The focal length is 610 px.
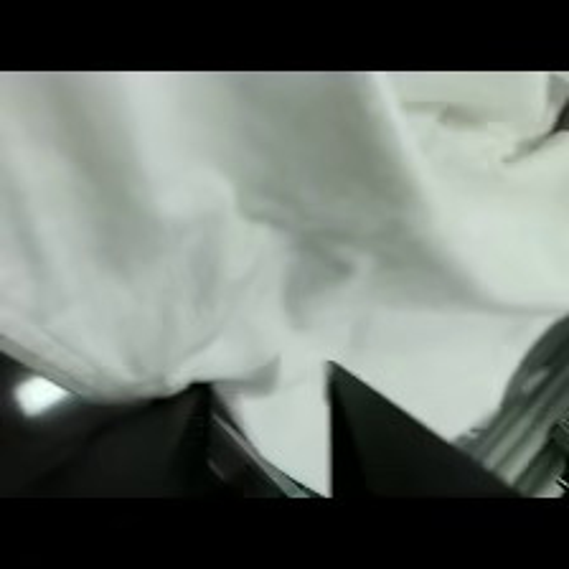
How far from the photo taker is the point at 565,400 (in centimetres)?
48.7
